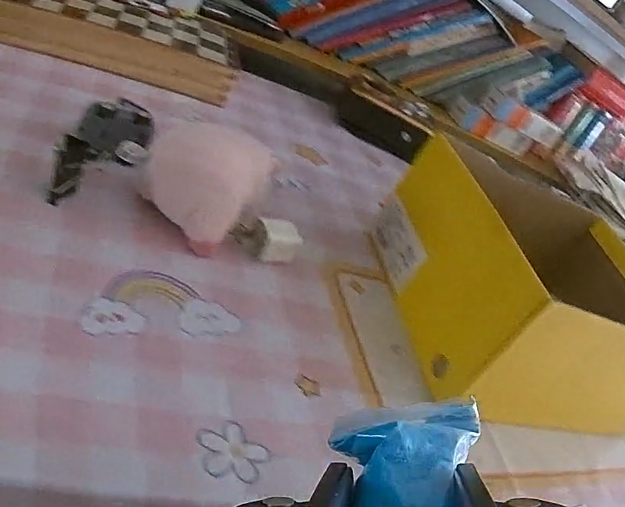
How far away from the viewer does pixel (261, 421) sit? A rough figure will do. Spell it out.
Thirty-two centimetres
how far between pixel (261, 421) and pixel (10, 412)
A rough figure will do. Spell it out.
Fourteen centimetres
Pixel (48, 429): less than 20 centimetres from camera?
No
